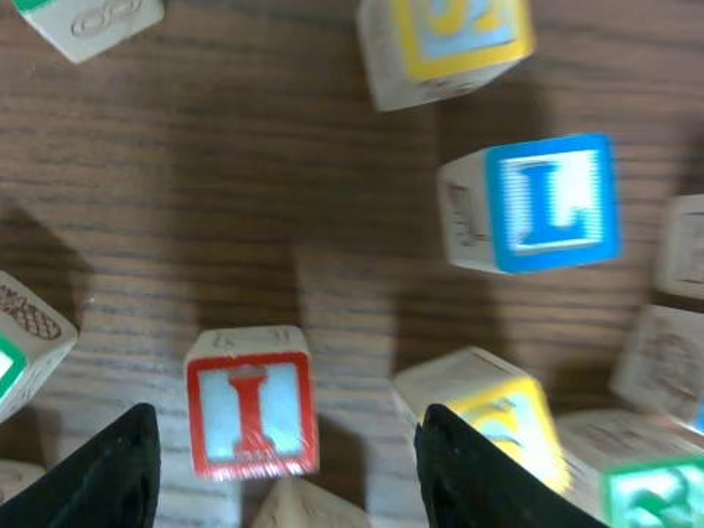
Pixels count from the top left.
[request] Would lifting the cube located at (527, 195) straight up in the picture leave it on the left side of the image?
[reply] no
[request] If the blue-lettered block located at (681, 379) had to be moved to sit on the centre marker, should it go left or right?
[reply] left
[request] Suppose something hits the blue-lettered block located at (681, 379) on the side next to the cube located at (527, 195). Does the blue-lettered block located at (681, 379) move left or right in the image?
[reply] right
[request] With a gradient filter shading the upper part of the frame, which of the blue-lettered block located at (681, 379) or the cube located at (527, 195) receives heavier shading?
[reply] the cube
